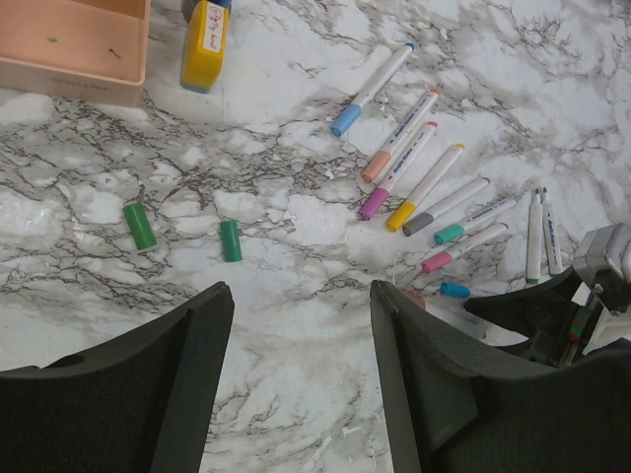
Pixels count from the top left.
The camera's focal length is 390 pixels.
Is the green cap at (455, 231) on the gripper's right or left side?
Right, no doubt.

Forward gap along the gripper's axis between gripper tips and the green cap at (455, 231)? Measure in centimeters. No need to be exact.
About 17 cm, forward only.

